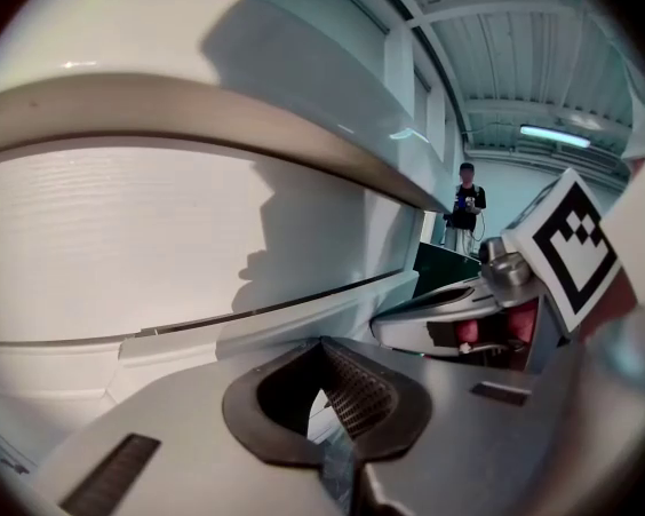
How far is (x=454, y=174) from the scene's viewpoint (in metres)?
2.127

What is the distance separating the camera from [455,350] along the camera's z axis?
0.116 meters

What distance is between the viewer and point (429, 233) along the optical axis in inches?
74.86

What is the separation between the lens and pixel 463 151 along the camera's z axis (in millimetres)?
2652

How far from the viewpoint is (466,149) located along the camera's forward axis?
8.486 feet

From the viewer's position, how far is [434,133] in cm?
155.4

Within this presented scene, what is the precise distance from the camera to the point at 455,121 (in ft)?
6.246

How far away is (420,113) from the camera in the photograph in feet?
4.684

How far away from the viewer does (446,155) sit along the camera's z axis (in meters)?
2.082

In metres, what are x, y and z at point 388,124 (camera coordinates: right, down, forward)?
(0.042, -0.085, 0.089)
